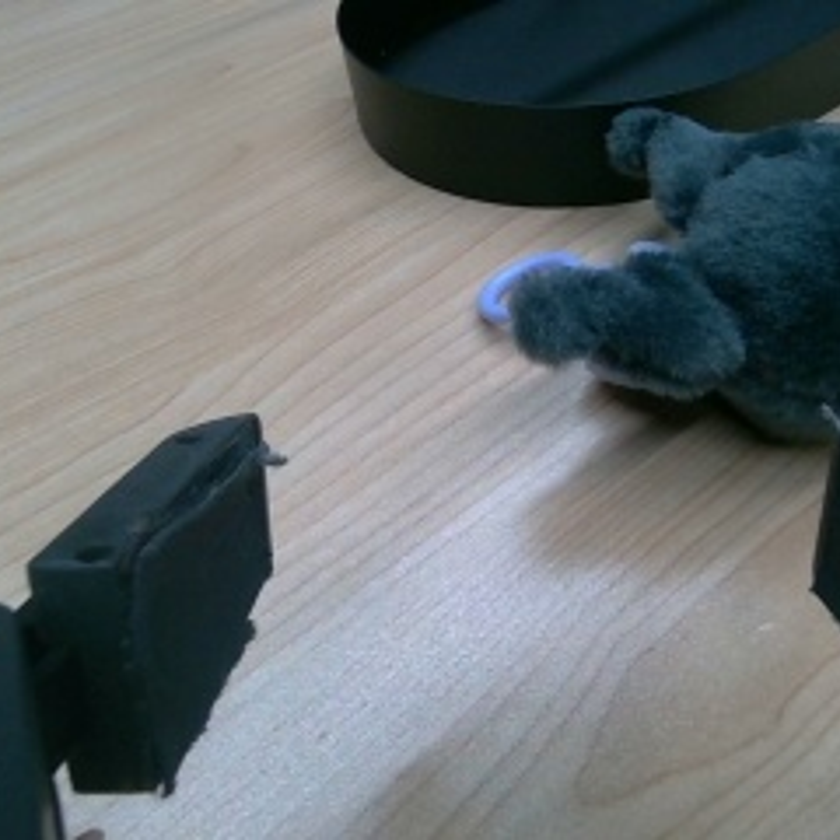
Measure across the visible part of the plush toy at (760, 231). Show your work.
Physical span ≈ 5.7 cm
Edges: (747, 414), (768, 131)
Span in the image = √((768 - 747)² + (414 - 131)²) = 284 px
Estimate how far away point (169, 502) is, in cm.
7.6
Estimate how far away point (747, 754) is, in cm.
12.1
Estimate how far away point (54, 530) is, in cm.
16.3
